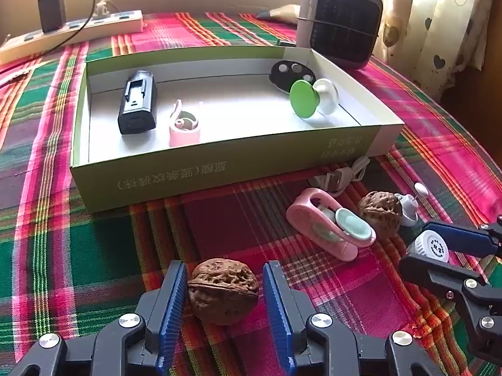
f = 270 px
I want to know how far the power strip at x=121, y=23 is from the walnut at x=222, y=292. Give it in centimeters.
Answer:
~41.6 centimeters.
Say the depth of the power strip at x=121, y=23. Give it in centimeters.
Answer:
~33.5 centimeters.
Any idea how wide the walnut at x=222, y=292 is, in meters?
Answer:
~0.028 meters.
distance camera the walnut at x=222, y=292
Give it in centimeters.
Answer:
~10.2 centimeters.
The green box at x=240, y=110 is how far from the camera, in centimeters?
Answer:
~21.9 centimeters.
